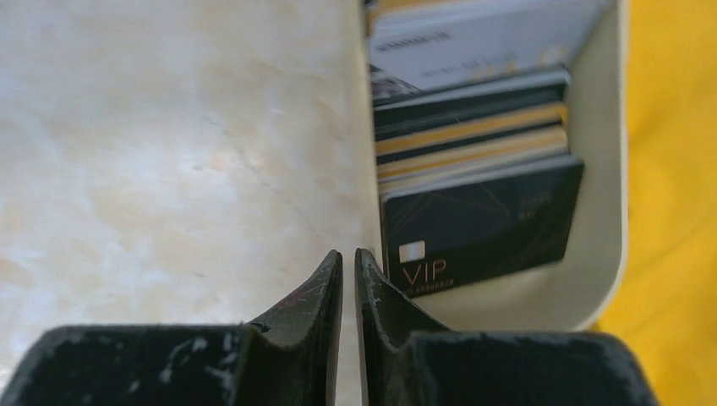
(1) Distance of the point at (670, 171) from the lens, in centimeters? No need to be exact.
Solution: 15
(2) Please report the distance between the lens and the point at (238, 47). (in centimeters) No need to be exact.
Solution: 16
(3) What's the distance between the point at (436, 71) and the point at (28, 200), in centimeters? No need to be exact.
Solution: 18
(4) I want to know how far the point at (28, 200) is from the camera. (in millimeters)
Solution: 151
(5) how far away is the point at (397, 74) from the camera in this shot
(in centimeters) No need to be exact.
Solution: 14
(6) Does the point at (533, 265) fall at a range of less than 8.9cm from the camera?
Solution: no
